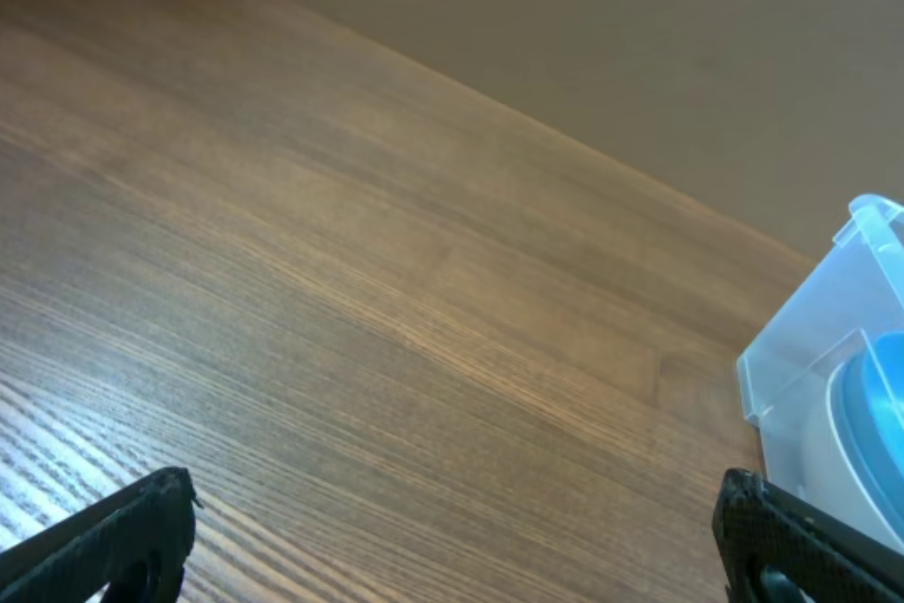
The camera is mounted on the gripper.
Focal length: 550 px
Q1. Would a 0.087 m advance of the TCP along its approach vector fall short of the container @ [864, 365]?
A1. yes

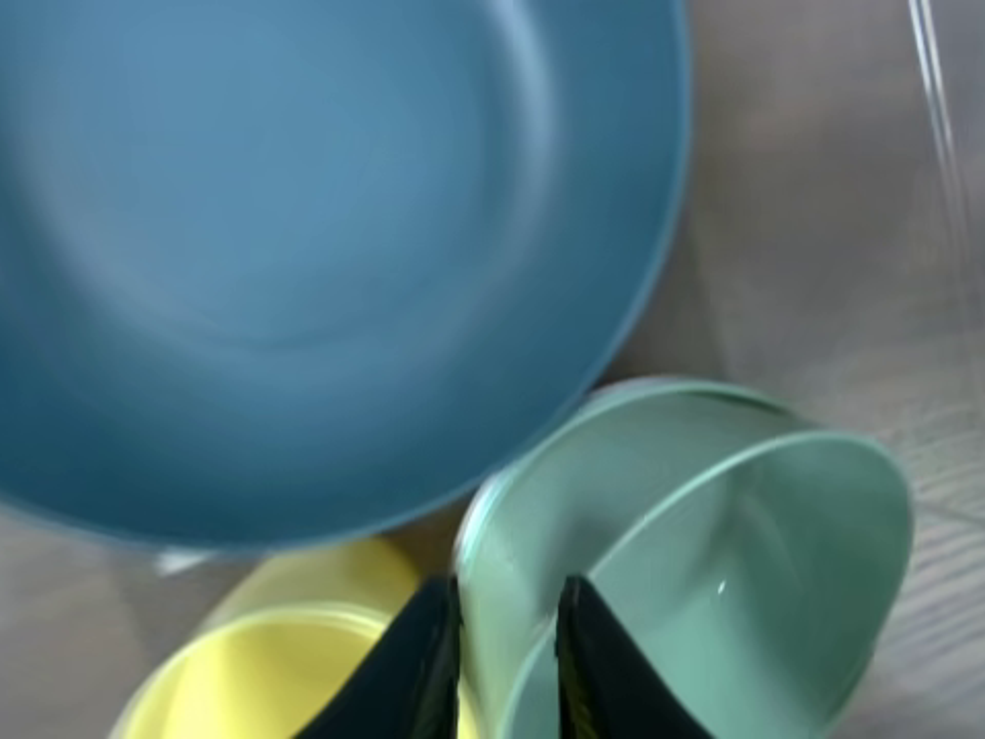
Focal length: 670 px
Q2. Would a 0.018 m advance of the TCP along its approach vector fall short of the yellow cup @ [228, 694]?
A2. yes

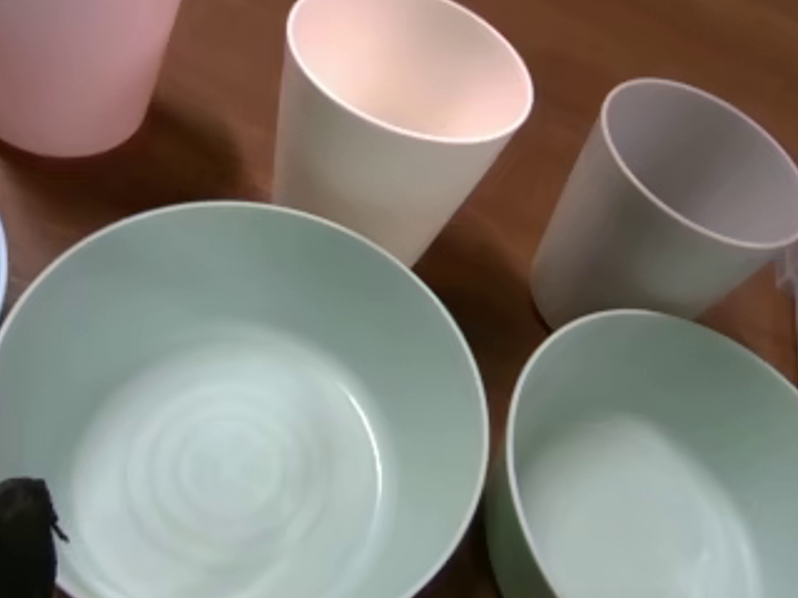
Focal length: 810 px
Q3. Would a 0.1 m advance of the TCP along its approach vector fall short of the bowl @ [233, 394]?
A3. yes

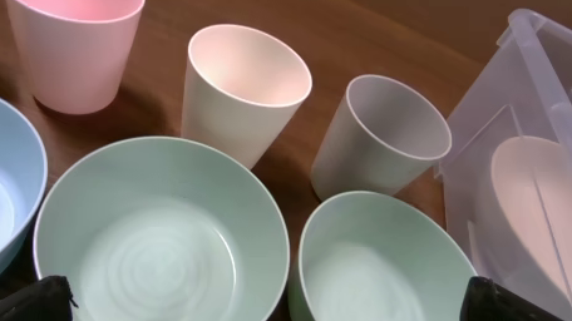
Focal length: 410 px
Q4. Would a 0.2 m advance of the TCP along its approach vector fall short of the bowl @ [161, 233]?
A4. no

